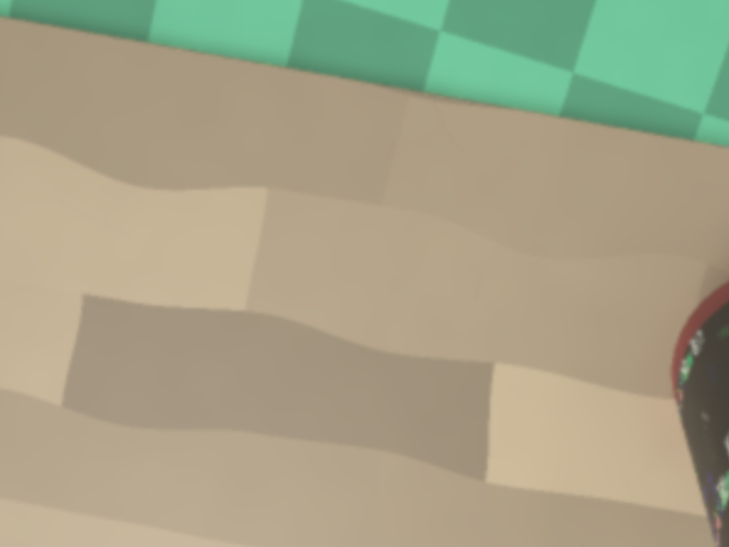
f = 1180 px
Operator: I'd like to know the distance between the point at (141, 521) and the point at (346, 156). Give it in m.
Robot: About 0.140 m
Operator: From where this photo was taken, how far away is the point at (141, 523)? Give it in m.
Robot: About 0.392 m
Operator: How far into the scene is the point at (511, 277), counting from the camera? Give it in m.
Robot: About 0.350 m
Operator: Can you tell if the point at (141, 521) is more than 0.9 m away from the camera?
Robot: No
